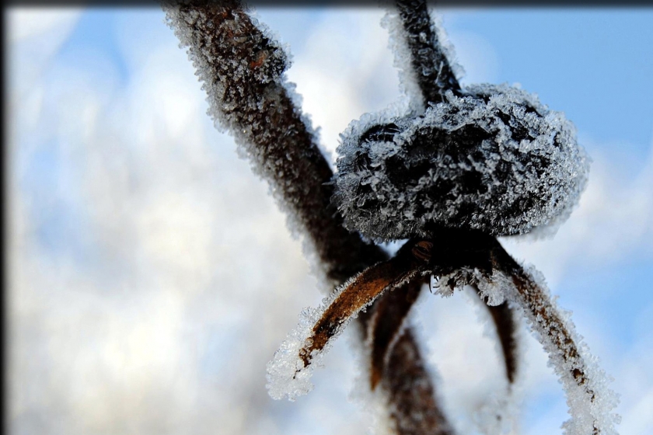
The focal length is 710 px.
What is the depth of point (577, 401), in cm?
4.7
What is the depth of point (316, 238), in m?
0.05
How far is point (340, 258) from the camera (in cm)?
5.3
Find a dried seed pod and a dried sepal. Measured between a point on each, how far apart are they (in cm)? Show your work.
Dried seed pod: pixel (461, 166), depth ≈ 4.1 cm
Dried sepal: pixel (567, 366), depth ≈ 4.6 cm
Difference across the image ≈ 1.4 cm
Depth difference = 4.6 - 4.1 = 0.5 cm
Straight-line distance = √(difference across the image² + depth difference²) = √(1.4² + 0.5²) = 1.5 cm
